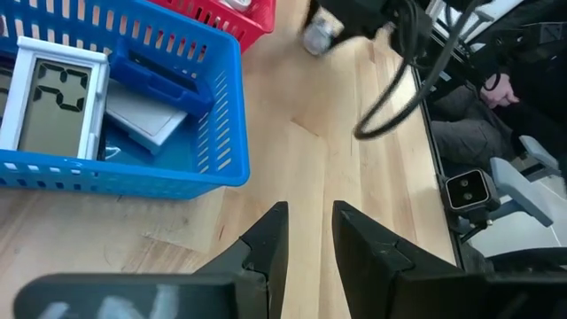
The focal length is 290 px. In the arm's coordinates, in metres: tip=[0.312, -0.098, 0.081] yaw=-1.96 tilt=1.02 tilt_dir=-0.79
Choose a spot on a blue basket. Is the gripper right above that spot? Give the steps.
Blue basket: pixel (209, 142)
Spot straight below the gripper: (219, 262)
Gap right in the image ~ -0.024 m
Gap up in the image ~ 0.069 m
Image right, in the arm's axes = (cos(yaw), sin(yaw)) = (cos(-1.96), sin(-1.96)) = (-0.379, -0.925)
Image up, in the arm's axes = (-sin(yaw), cos(yaw)) = (0.925, -0.379)
Move = gap right * image right + gap up * image up = -0.024 * (-0.379, -0.925) + 0.069 * (0.925, -0.379) = (0.073, -0.004) m
New position = tip + move = (0.312, -0.098) + (0.073, -0.004) = (0.385, -0.102) m
Length of the move = sqrt(0.073**2 + (-0.004)**2) = 0.073 m
Lined up (within 0.02 m)? 0.073 >= 0.02, so no
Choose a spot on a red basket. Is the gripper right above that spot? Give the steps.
Red basket: pixel (249, 25)
Spot straight below the gripper: (219, 262)
Gap right in the image ~ -0.016 m (measured parallel to the ground, though from here the point appears right of the landing spot)
Gap up in the image ~ 0.170 m
Image right, in the arm's axes = (cos(yaw), sin(yaw)) = (cos(-1.96), sin(-1.96)) = (-0.379, -0.925)
Image up, in the arm's axes = (-sin(yaw), cos(yaw)) = (0.925, -0.379)
Move = gap right * image right + gap up * image up = -0.016 * (-0.379, -0.925) + 0.170 * (0.925, -0.379) = (0.163, -0.050) m
New position = tip + move = (0.312, -0.098) + (0.163, -0.050) = (0.475, -0.148) m
Length of the move = sqrt(0.163**2 + (-0.050)**2) = 0.170 m
Lined up (within 0.02 m)? 0.170 >= 0.02, so no
